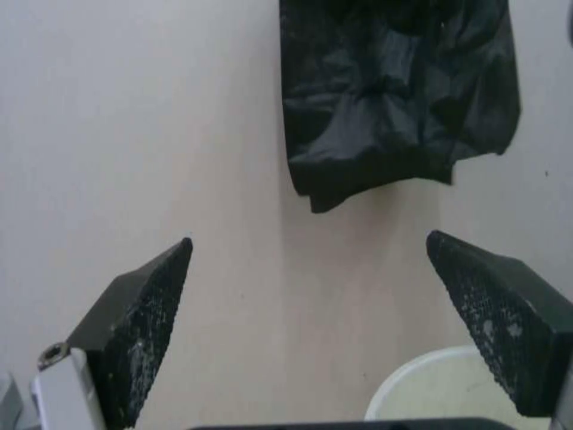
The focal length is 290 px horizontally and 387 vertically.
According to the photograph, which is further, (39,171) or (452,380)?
(39,171)

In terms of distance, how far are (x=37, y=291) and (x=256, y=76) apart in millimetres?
437

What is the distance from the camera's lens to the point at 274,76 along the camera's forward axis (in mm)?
453

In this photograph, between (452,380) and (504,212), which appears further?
(504,212)

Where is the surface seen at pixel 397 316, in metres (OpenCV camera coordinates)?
(0.204, 0.135, 0.530)

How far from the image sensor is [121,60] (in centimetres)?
43.4

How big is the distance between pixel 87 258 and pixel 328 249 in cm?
39.6

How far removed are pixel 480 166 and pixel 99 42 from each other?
63.5cm

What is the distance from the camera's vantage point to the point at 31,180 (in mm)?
445

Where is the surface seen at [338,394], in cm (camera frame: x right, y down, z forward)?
(9.8, 24.5, 53.9)

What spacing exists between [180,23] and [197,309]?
1.115ft

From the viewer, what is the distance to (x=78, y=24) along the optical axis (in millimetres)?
423

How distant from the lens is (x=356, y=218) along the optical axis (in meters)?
0.498

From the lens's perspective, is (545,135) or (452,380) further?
(545,135)

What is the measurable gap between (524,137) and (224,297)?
1.817 ft

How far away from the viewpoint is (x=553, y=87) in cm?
47.4

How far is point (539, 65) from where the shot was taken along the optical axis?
1.536 ft

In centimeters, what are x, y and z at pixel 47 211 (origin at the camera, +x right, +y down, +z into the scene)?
(-37.5, -0.9, 45.2)

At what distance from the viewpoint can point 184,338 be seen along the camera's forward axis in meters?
0.498

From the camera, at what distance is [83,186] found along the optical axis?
453 mm
